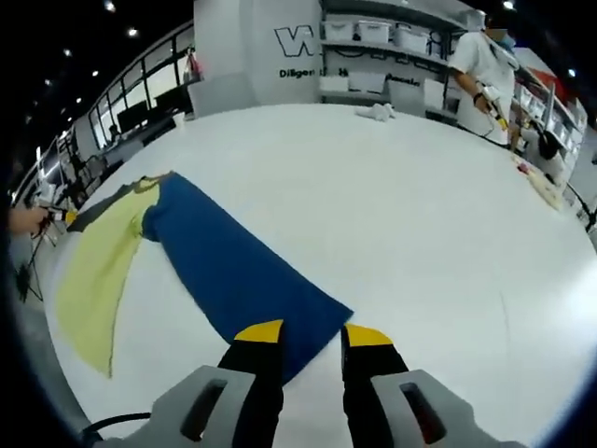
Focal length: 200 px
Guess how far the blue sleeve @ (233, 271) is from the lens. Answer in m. 0.186 metres.
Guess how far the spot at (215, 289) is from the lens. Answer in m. 0.171 metres.
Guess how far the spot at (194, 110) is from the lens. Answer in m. 0.880 metres.
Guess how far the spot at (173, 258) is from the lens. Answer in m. 0.194 metres.
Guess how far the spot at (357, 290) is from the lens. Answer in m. 0.171 metres.
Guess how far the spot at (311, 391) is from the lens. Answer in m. 0.113 metres.
